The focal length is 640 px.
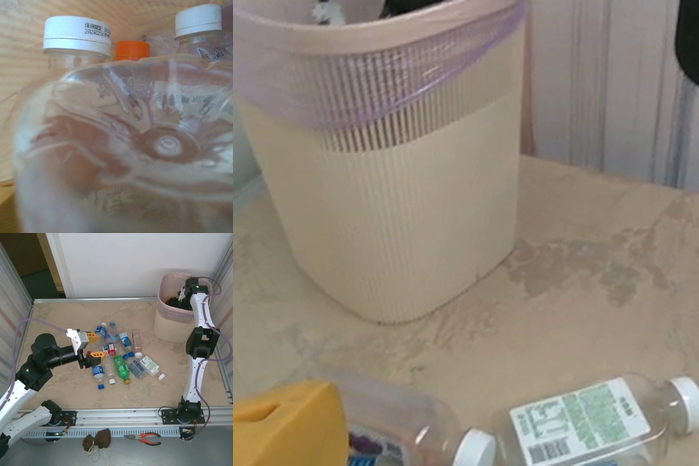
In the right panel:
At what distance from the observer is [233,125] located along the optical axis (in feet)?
2.91

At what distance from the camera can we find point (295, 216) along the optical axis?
610 millimetres

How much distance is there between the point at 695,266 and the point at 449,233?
0.867ft

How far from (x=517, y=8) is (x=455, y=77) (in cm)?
8.4

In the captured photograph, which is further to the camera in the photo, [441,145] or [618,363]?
[618,363]

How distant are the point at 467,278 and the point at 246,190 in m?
0.40

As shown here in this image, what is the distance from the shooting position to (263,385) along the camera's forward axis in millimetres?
583

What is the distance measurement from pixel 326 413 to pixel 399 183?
433 mm

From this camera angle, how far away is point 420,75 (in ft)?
1.53

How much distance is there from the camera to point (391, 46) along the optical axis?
0.44 m

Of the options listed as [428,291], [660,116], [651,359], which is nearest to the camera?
[651,359]

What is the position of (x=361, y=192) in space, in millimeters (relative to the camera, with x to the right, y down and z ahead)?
(-81, -34, 522)

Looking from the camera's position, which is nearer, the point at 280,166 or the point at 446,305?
the point at 280,166

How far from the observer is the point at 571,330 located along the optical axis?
597 millimetres

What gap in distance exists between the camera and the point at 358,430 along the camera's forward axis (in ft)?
1.54

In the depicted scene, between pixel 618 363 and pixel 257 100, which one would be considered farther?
pixel 618 363

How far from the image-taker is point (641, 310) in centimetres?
60.7

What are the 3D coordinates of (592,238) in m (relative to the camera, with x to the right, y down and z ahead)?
(0.142, 0.005, 0.702)

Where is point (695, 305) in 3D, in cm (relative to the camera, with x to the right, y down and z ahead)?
(22.4, 7.2, 60.6)

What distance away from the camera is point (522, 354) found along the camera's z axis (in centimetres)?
58.0

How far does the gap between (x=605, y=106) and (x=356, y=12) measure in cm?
34.4

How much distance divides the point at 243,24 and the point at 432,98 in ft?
0.46

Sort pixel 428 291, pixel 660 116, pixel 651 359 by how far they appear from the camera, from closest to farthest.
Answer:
pixel 651 359
pixel 428 291
pixel 660 116
